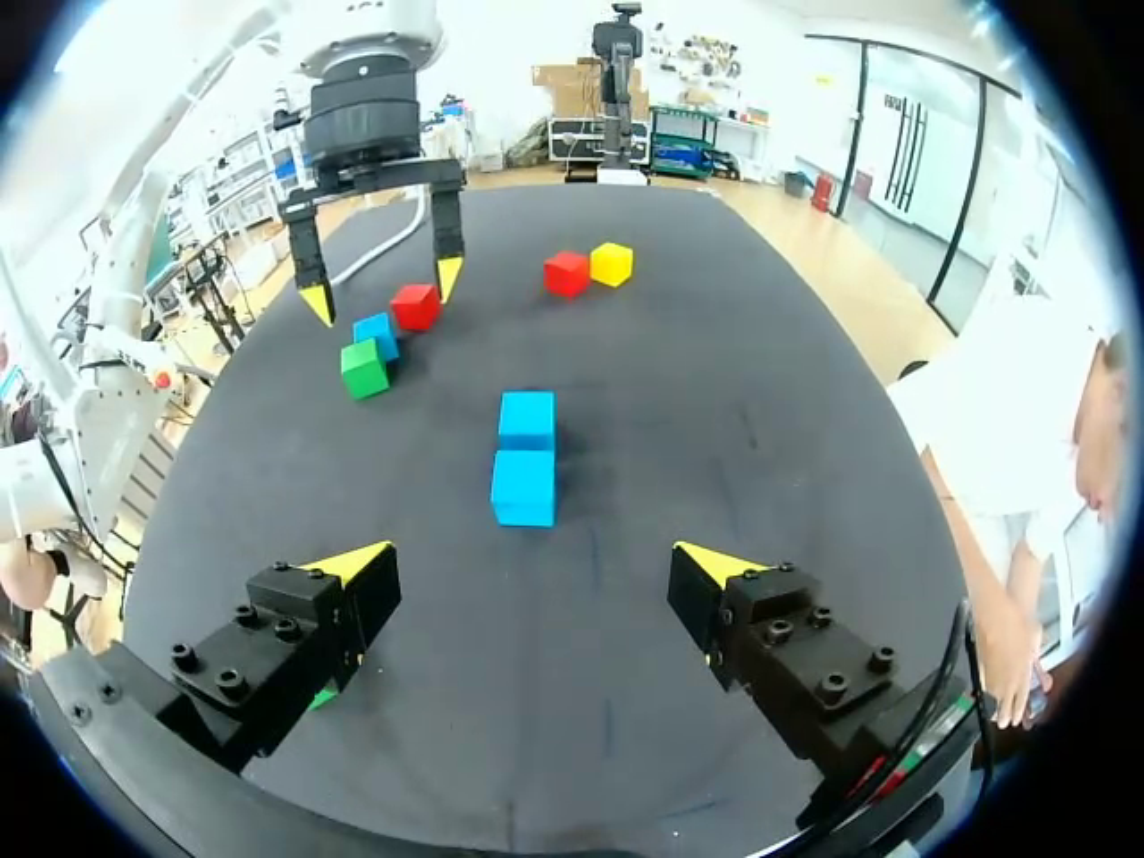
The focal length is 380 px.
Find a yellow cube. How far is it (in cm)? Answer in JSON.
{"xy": [614, 260], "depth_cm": 32.7}
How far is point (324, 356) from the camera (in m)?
0.299
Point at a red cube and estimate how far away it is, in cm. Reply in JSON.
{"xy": [415, 304], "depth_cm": 29.6}
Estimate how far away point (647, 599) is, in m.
0.167
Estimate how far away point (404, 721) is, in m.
0.126
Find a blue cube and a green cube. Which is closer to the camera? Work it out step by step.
Blue cube: pixel (522, 499), depth ≈ 17.5 cm
Green cube: pixel (363, 367), depth ≈ 24.6 cm
Compare the depths: 17.5 < 24.6
Closer to the camera: blue cube
